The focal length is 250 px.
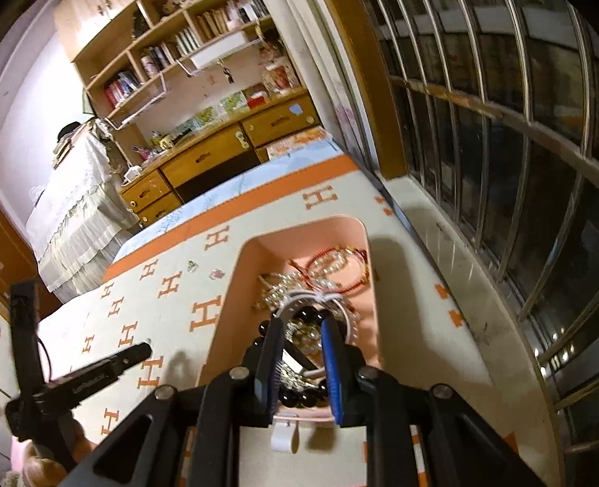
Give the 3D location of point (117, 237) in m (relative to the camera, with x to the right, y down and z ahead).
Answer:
(-1.122, -0.060, 1.236)

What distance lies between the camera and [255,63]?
1.237 meters

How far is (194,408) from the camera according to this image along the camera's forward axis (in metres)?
0.059

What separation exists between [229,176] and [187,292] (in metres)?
1.063

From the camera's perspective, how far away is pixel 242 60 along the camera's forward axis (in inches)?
47.88

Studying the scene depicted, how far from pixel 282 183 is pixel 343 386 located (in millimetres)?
404

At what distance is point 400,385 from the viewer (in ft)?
0.217

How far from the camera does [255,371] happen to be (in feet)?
0.249

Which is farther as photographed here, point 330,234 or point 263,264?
point 263,264

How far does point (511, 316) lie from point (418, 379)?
0.488m

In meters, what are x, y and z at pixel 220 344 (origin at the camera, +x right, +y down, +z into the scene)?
(-0.065, 0.082, 0.185)

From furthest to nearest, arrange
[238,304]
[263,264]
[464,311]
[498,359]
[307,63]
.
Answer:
[307,63] → [464,311] → [498,359] → [263,264] → [238,304]

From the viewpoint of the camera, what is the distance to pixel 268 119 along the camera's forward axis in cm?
103.0

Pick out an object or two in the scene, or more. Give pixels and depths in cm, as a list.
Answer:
- pink jewelry tray (236, 306): 22.0 cm

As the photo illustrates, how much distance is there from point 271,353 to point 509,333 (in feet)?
1.930

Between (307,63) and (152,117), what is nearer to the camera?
(307,63)

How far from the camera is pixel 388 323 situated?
185mm

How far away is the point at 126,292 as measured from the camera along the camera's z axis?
1.325 ft
